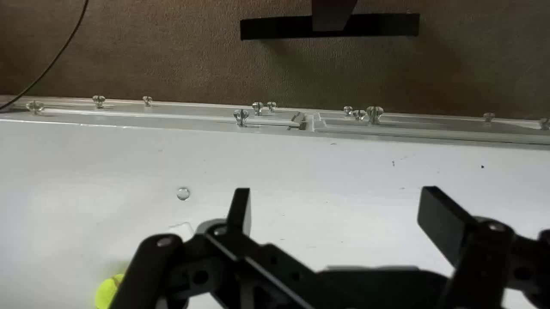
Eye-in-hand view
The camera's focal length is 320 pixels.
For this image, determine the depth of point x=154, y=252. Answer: 10.2 cm
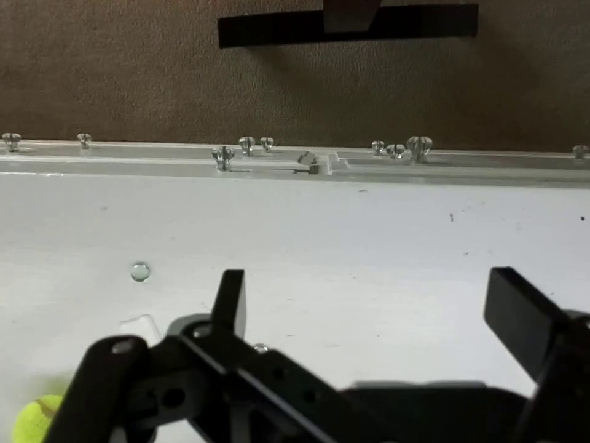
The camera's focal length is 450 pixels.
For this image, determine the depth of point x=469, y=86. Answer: 110.3 cm
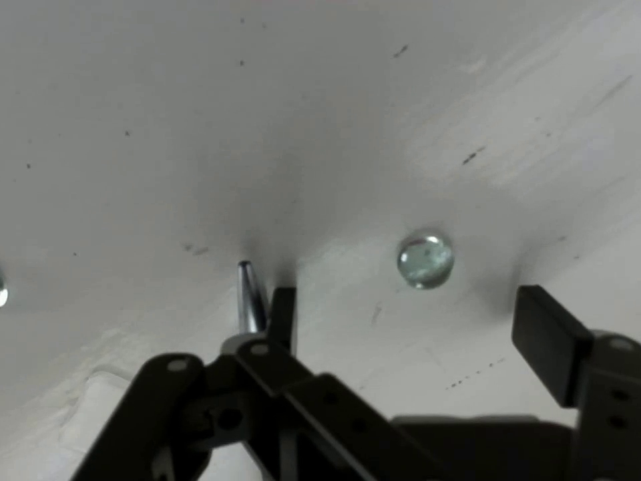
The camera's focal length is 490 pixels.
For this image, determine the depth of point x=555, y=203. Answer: 15.7 cm
